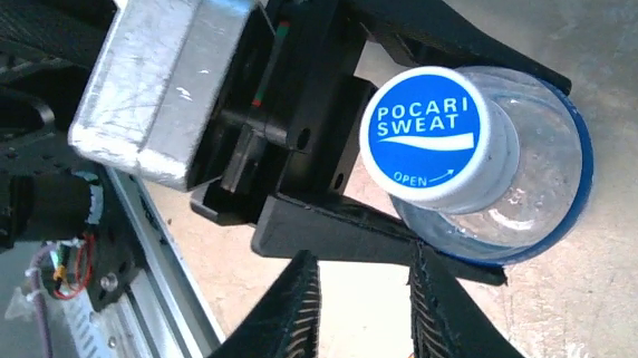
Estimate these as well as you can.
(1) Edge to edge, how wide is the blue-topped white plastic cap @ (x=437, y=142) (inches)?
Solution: Just about 1.1 inches.
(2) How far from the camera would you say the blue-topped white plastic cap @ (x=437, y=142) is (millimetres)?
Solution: About 91 millimetres.
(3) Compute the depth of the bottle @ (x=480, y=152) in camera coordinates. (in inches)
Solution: 3.4 inches from the camera.
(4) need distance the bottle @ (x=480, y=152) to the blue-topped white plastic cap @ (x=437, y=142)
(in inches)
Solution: That's roughly 0.3 inches.
